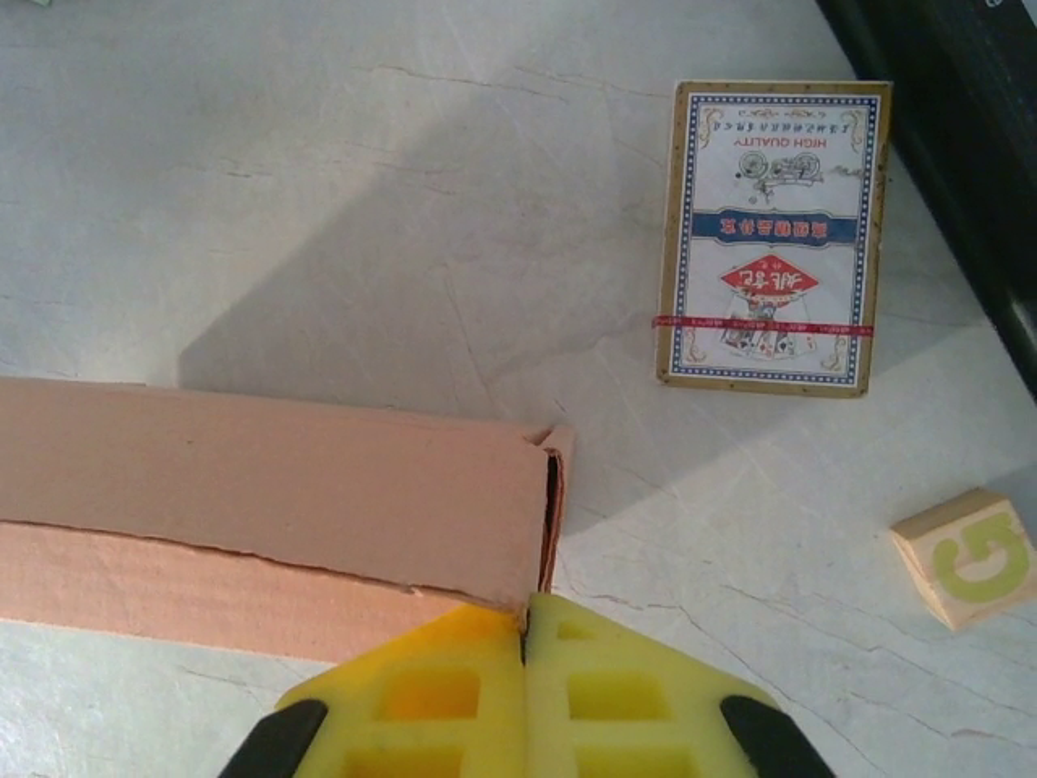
Question: how long is the box @ (780, 162) actually, not in the image
[m] Digits only.
Answer: 0.087

